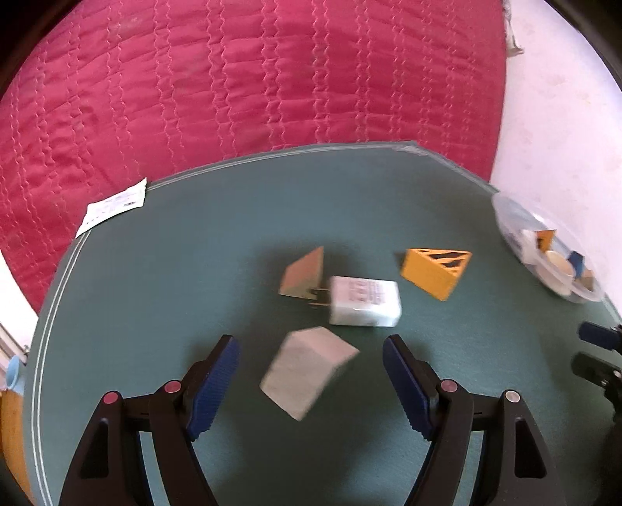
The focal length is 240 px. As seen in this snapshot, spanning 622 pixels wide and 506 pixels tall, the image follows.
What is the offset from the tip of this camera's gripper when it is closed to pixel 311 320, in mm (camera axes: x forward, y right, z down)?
(33, -1, -2)

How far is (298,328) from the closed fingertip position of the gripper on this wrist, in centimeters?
3.0

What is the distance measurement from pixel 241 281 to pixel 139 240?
16.5 centimetres

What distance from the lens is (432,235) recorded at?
0.775 ft

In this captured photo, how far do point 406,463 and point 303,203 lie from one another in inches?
10.62

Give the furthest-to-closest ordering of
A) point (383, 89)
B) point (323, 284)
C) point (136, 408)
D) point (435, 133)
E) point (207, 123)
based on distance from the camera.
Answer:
1. point (435, 133)
2. point (383, 89)
3. point (207, 123)
4. point (323, 284)
5. point (136, 408)

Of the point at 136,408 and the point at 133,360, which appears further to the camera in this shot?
the point at 133,360

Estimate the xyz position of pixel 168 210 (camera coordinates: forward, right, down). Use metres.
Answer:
(0.277, -0.197, -0.086)

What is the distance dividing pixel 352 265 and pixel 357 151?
33.6cm

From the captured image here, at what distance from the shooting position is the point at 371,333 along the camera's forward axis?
15.5 cm

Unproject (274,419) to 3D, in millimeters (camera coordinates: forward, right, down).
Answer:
(115, -21, 81)

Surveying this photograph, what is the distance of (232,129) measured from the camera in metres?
0.378

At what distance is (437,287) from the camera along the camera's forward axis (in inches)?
6.62

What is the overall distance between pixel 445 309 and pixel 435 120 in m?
0.612

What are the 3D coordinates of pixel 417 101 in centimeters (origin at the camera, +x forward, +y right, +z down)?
(45.4, 26.9, -44.1)

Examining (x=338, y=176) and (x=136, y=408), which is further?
(x=338, y=176)

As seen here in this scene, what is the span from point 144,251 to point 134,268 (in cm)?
2.7

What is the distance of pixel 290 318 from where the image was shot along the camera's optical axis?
16.5 cm

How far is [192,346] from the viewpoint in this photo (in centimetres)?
14.6

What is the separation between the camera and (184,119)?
1.068 feet

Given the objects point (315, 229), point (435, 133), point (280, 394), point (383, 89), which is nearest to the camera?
point (280, 394)

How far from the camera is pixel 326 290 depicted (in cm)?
17.9

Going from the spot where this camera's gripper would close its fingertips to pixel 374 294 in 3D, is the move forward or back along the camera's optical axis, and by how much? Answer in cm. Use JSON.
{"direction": "forward", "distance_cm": 2.0}

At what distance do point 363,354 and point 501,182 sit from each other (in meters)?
1.033

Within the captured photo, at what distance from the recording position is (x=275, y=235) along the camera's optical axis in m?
0.232

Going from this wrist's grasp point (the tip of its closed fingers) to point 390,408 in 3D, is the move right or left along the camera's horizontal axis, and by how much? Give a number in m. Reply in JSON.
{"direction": "right", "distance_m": 0.045}

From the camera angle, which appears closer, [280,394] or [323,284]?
[280,394]
